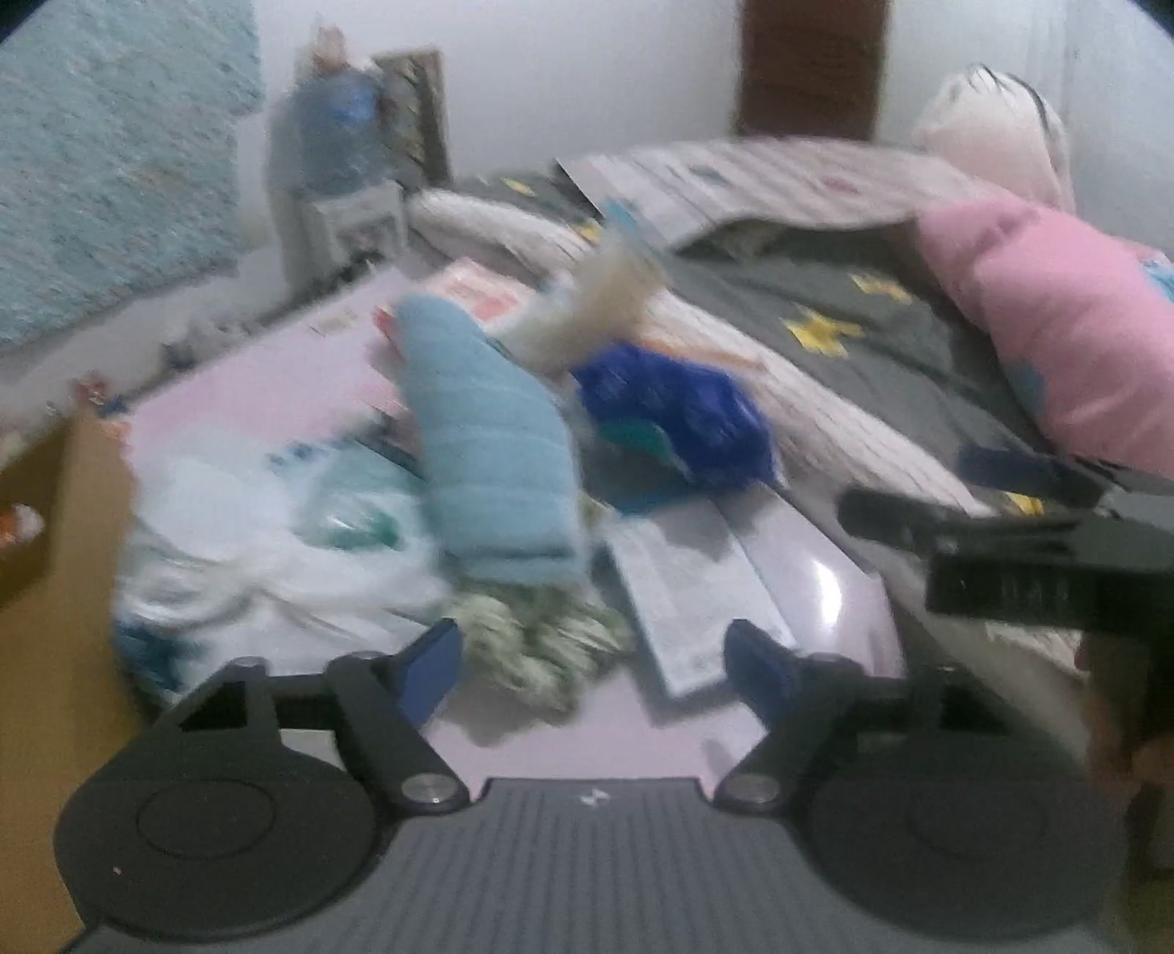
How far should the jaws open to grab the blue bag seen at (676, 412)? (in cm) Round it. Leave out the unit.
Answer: 6
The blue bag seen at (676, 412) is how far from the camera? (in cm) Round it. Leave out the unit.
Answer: 30
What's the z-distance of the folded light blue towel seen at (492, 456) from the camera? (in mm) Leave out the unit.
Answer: 263
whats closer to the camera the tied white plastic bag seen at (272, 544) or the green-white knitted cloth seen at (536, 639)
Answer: tied white plastic bag
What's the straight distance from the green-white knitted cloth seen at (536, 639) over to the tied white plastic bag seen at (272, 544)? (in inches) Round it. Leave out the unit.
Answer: 5
